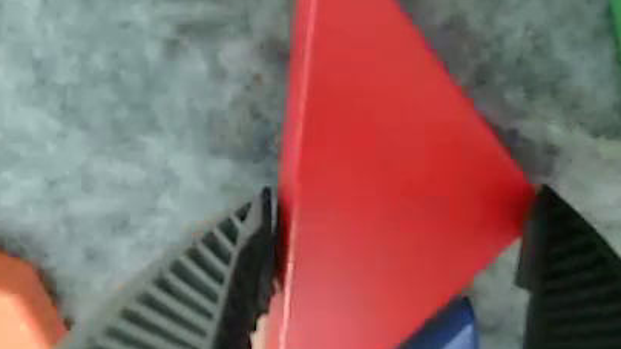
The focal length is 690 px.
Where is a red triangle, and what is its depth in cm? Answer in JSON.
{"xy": [404, 195], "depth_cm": 11.1}
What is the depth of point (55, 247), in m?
0.126
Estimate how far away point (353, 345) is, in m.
0.119
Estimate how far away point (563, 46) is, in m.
0.113
